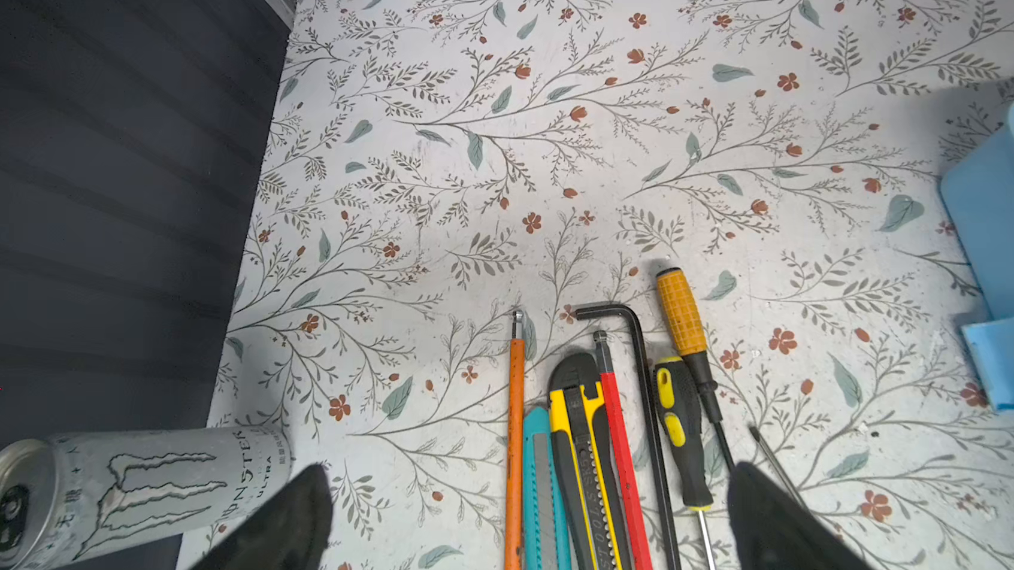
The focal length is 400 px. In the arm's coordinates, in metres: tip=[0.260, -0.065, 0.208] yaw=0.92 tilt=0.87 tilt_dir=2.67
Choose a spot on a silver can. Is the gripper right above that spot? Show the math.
Silver can: at (69, 497)
Where the gripper would land: (583, 452)
Offset right in the image ~ -0.226 m
Offset up in the image ~ -0.011 m
Image right, in the arm's axes = (cos(yaw), sin(yaw)) = (cos(0.92), sin(0.92)) = (0.606, 0.796)
Image up, in the arm's axes = (-sin(yaw), cos(yaw)) = (-0.796, 0.606)
Move = offset right * image right + offset up * image up = -0.226 * (0.606, 0.796) + (-0.011) * (-0.796, 0.606) = (-0.128, -0.187) m
New position = tip + move = (0.260, -0.065) + (-0.128, -0.187) = (0.132, -0.252) m
Length of the move = sqrt((-0.128)**2 + (-0.187)**2) = 0.227 m
Lined up (within 0.02 m)? 0.227 >= 0.02, so no
